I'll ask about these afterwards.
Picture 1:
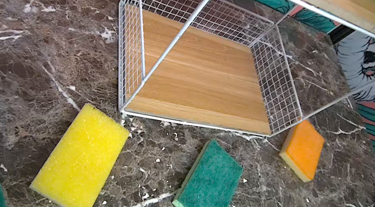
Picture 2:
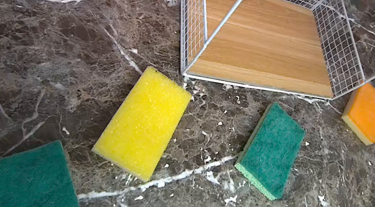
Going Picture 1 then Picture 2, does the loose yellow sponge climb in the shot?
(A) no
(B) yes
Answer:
(B) yes
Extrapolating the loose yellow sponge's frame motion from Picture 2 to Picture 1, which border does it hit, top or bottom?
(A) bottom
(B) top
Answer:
(A) bottom
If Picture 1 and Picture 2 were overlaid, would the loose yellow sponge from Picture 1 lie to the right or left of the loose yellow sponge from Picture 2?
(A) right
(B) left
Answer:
(B) left
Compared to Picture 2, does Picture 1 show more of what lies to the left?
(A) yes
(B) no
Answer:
(B) no
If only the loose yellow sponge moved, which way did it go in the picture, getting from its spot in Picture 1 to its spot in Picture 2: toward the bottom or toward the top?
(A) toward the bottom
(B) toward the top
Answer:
(B) toward the top
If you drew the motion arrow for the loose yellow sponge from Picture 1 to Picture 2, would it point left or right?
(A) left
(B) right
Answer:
(B) right
